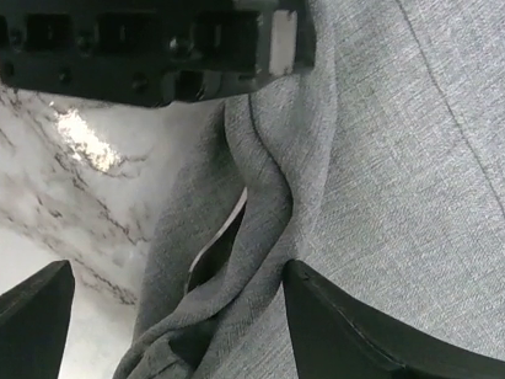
Input: What is the projected distance from the fingertips to the cloth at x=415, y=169 along the approach direction? A rough figure will do. Reply in plain English.
Output: Something like 5 cm.
Input: From the jaws, how far left or right is the cloth? A rough figure will do. Reply in plain English.
Output: Approximately 9 cm right.
